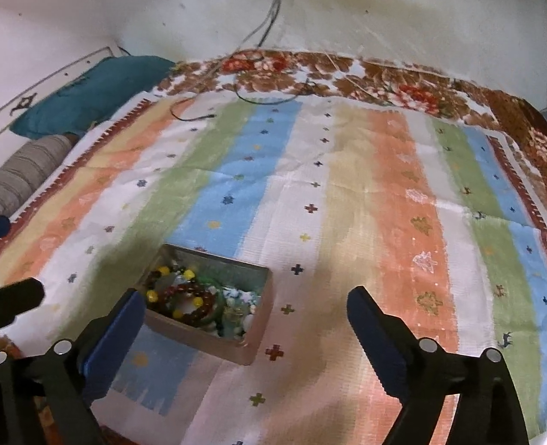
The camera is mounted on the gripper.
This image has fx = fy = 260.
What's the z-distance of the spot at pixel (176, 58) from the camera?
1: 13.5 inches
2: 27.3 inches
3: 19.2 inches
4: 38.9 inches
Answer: 4
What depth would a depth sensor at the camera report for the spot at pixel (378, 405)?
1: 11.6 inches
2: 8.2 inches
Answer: 2
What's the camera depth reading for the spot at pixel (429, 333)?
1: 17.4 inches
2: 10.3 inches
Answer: 2
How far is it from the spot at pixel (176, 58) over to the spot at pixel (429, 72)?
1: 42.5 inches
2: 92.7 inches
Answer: 1
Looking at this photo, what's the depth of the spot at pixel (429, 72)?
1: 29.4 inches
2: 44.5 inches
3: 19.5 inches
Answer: 1
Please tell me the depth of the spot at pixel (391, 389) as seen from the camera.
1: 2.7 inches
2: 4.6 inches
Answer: 1
